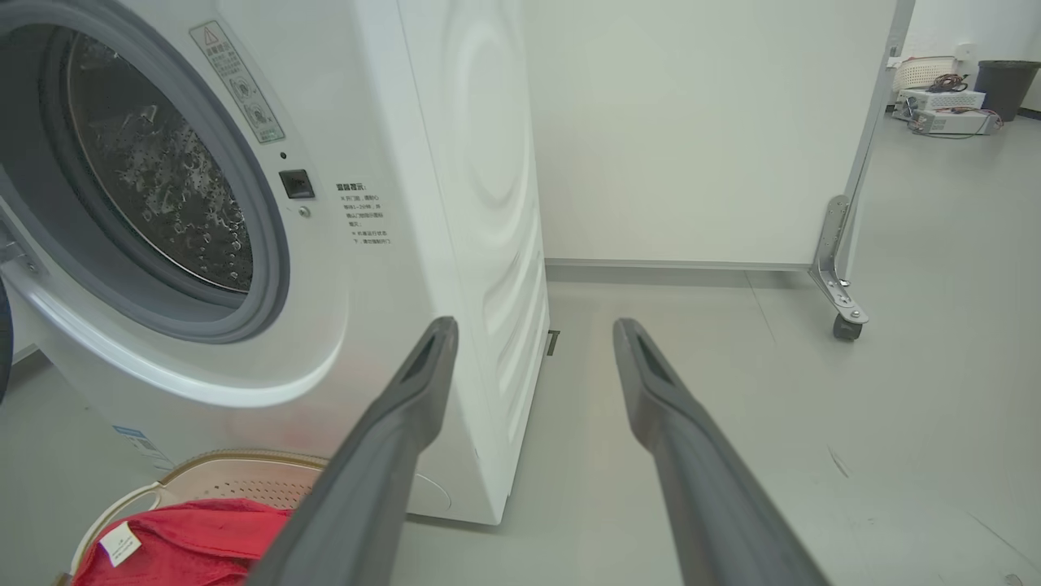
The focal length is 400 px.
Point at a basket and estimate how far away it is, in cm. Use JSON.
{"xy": [265, 477], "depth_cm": 49.5}
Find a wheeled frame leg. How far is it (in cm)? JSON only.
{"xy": [851, 318], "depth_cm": 71.1}
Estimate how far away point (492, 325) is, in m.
0.451
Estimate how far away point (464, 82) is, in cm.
34.7
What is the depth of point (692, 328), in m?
0.821
